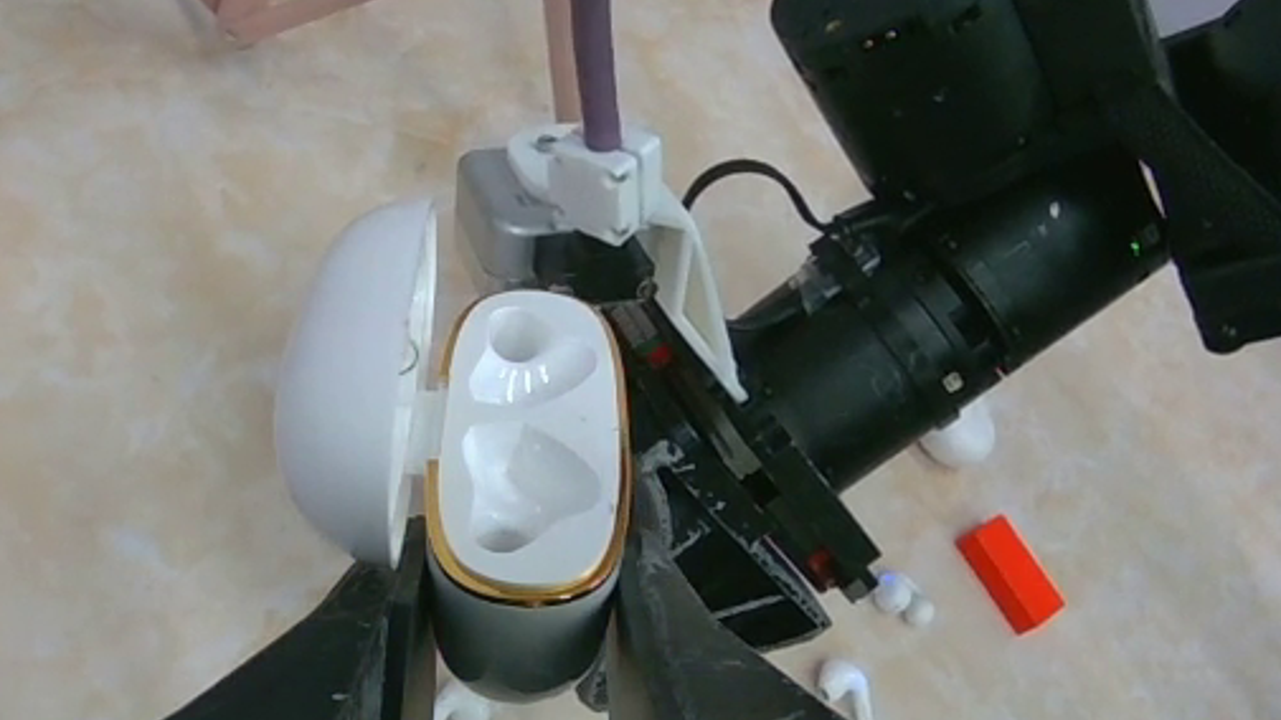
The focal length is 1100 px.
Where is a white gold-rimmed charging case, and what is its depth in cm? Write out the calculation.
Location: (473, 432)
Edge pixels: (317, 278), (613, 584)
Apparent span = √((613 - 317)² + (584 - 278)²) = 426 px
True span ≈ 4.7 cm
Distance = focal length × true span / apparent span = 1100 × 4.7 / 426 = 12.1 cm
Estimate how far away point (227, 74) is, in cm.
48.4
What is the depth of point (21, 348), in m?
0.387
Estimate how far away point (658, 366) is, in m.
0.277
